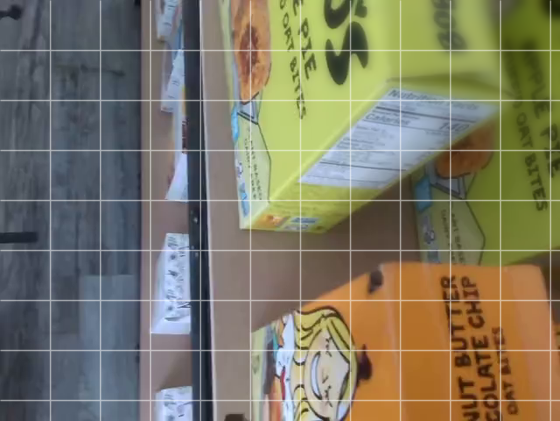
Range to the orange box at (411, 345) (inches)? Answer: 4.9 inches.
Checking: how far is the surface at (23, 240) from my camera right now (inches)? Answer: 36.3 inches.
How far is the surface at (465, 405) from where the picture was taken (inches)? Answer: 4.9 inches.
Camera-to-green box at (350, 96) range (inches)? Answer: 6.7 inches.
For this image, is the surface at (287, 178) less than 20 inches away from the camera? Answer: Yes.
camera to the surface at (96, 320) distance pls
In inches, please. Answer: 35.9 inches.
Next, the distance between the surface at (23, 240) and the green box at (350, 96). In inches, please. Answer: 35.2 inches.
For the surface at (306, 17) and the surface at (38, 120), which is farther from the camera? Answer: The surface at (38, 120).
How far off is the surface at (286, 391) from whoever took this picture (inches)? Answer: 7.8 inches.
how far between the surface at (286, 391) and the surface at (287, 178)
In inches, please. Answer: 3.3 inches.
